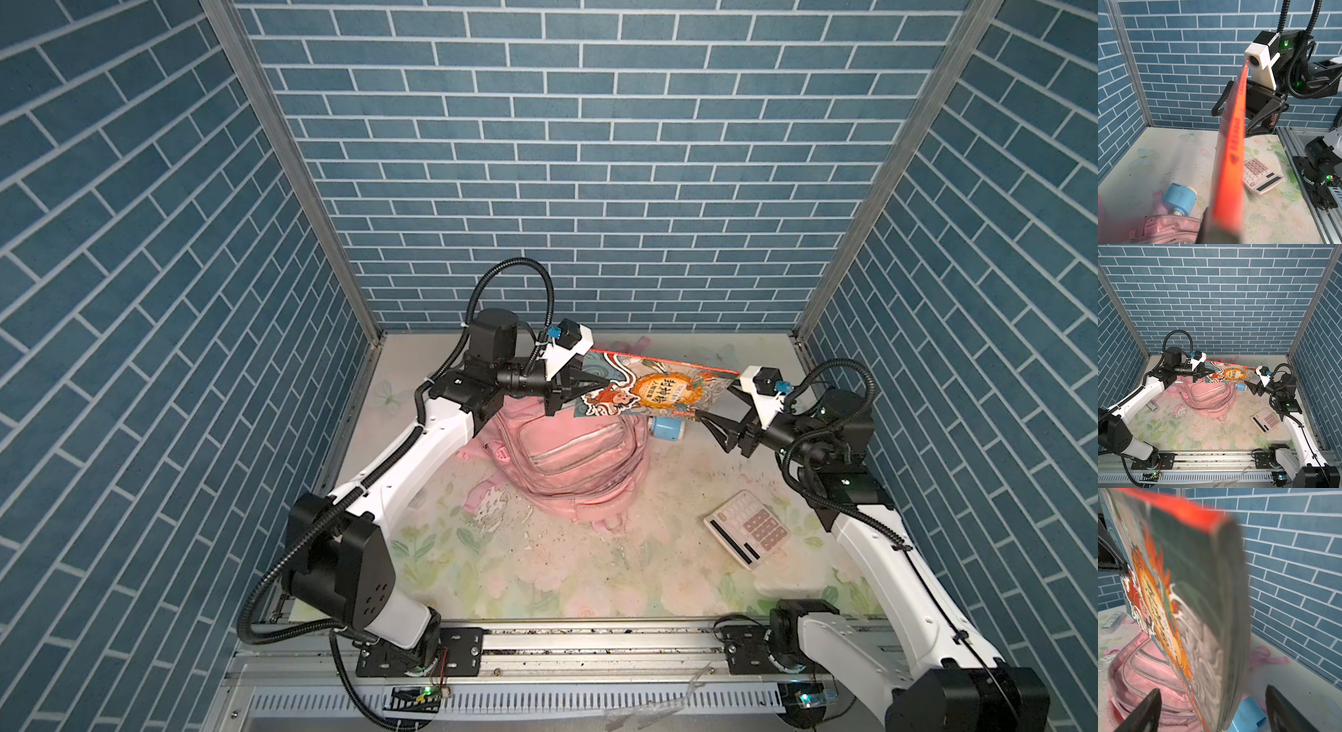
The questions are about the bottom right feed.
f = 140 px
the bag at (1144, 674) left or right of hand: left
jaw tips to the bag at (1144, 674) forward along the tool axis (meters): 0.18
